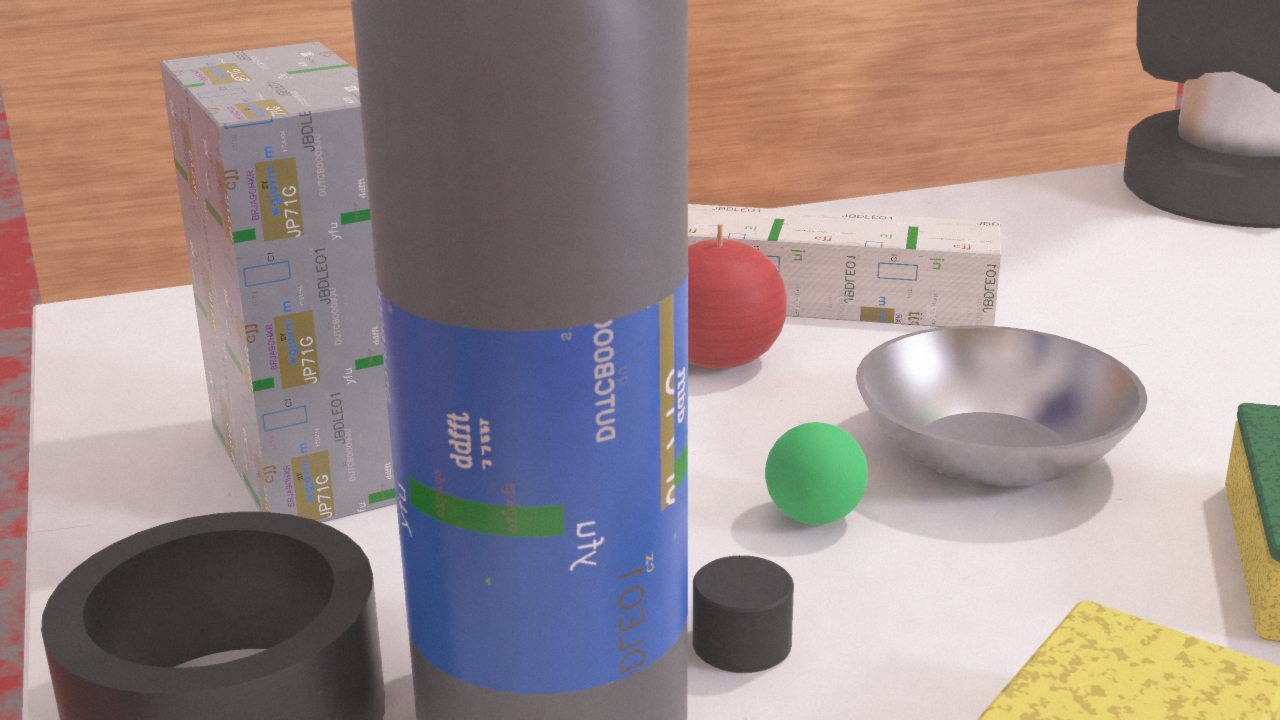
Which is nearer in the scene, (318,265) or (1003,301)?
(318,265)

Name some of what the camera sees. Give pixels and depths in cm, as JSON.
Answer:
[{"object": "ball", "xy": [816, 473], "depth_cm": 58.7}, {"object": "cylinder", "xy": [742, 613], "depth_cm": 51.3}]

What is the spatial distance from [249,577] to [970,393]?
1.077 feet

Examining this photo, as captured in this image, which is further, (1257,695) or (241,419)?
(241,419)

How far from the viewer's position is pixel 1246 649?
0.53 metres

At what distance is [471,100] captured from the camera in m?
0.38

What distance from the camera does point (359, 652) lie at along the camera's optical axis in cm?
47.7

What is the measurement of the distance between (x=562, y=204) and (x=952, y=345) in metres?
0.35

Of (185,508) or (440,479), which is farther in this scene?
(185,508)

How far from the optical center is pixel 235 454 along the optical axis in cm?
64.7

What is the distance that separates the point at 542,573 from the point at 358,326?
0.623 feet

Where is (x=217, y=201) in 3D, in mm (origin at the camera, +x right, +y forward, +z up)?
(-154, 567, 58)

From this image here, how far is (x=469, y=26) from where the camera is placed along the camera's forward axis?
370mm

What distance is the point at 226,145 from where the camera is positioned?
1.775 ft

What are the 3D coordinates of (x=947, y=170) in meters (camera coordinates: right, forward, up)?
(0.242, 1.229, 0.149)

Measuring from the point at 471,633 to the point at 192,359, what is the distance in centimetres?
36.0

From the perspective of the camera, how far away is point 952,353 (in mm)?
695

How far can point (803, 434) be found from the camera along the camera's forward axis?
0.60 m
